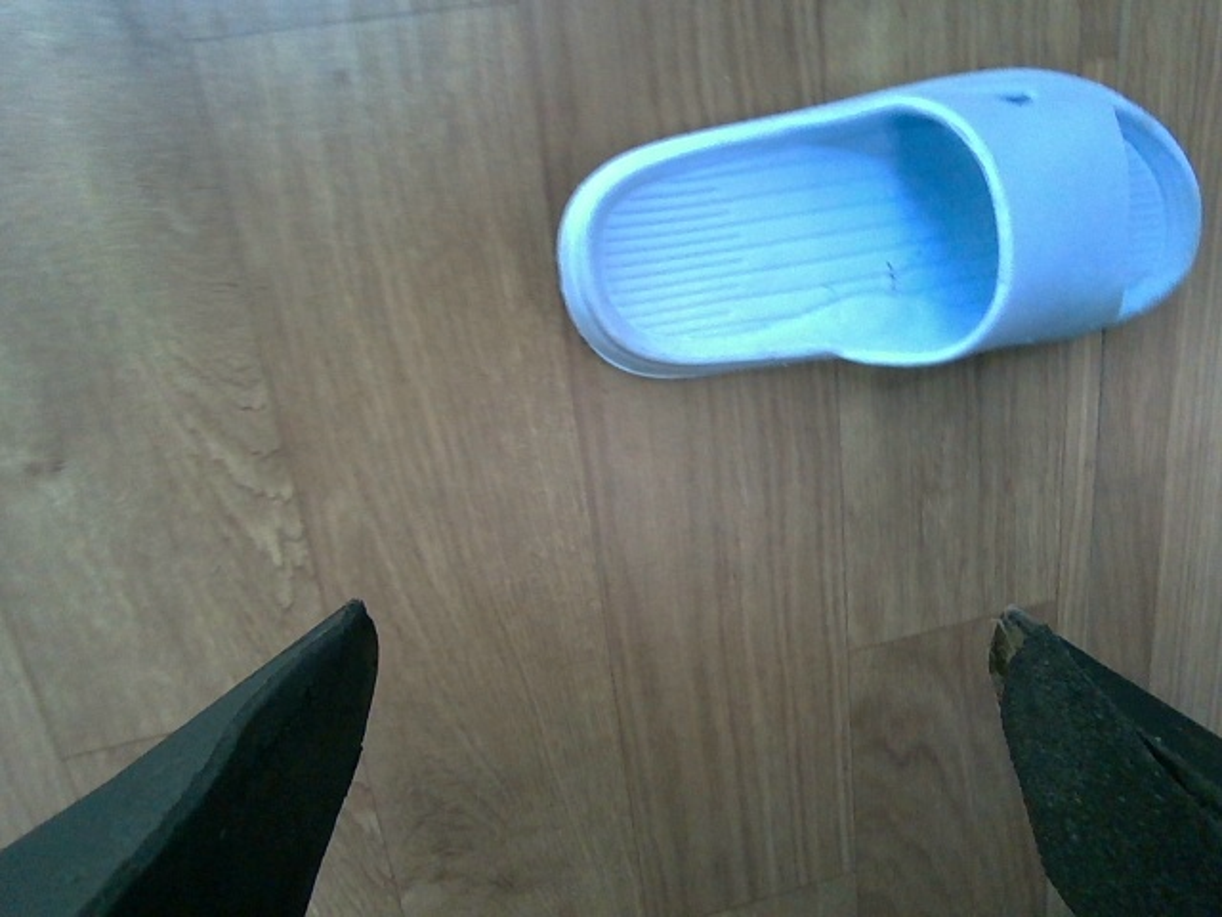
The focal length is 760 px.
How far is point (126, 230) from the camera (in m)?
0.252
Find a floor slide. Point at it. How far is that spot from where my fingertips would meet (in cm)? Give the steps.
Where the fingertips would meet: pixel (677, 629), depth ≈ 10.2 cm
Floor slide: pixel (879, 218), depth ≈ 27.9 cm
Ahead = object depth - fingertip depth = 27.9 - 10.2 = 17.7 cm
Right of the fingertips ≈ 9.0 cm
Down from the fingertips ≈ -11.4 cm
Distance = √(ahead² + right² + down²) = √(17.7² + 9.0² + (-11.4)²) = 22.9 cm
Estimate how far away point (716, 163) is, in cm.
26.2
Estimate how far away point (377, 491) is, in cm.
28.6
